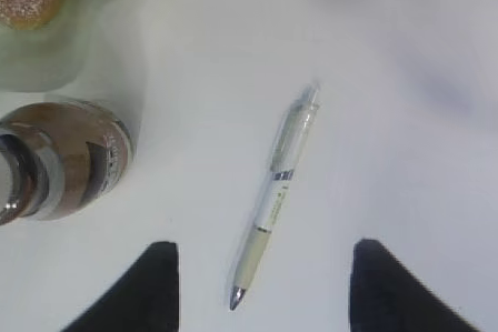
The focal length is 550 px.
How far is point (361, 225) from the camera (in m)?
0.346
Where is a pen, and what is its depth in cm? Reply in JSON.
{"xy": [275, 198], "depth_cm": 33.3}
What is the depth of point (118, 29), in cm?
33.5
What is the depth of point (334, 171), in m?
0.344
